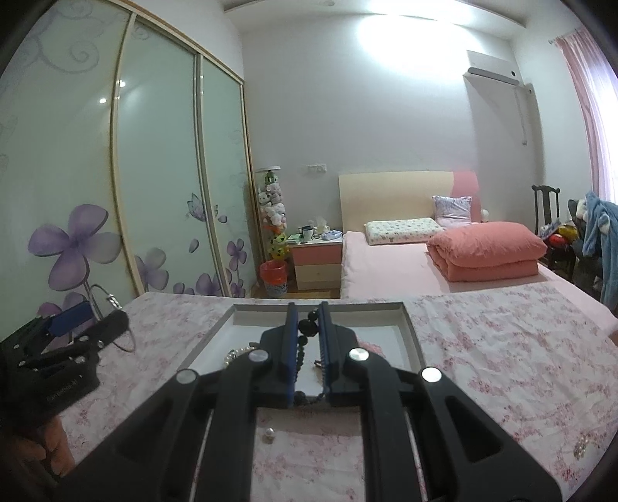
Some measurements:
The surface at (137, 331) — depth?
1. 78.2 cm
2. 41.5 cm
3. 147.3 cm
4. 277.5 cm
2

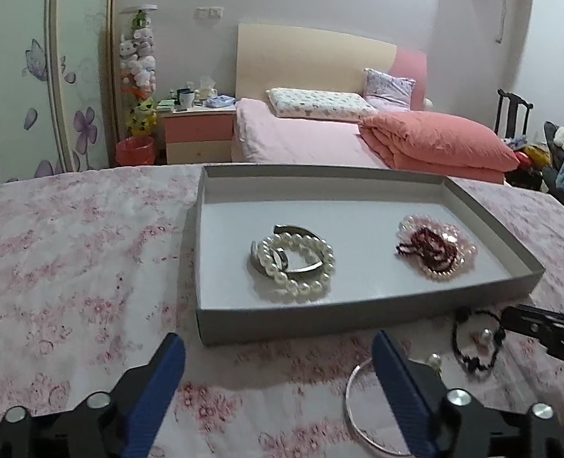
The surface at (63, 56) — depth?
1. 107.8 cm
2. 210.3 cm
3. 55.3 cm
1

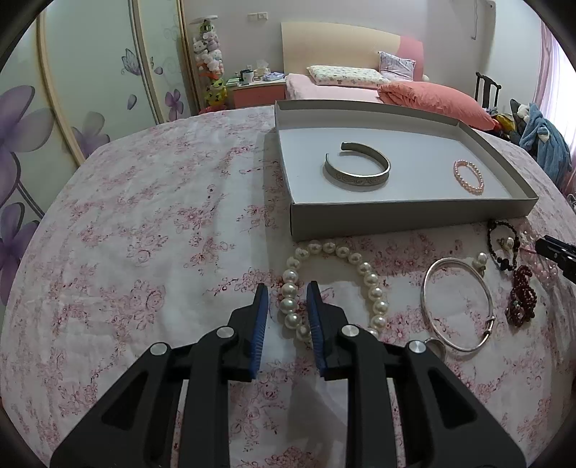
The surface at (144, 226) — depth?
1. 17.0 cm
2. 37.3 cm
1

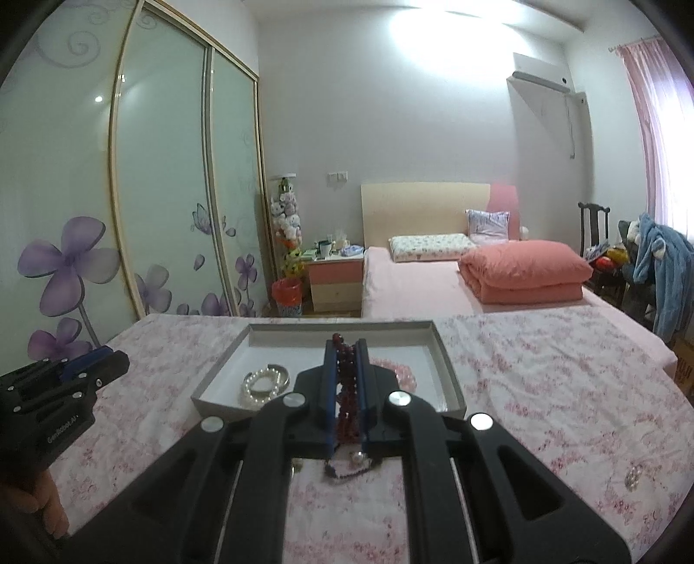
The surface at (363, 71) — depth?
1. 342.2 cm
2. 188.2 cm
2

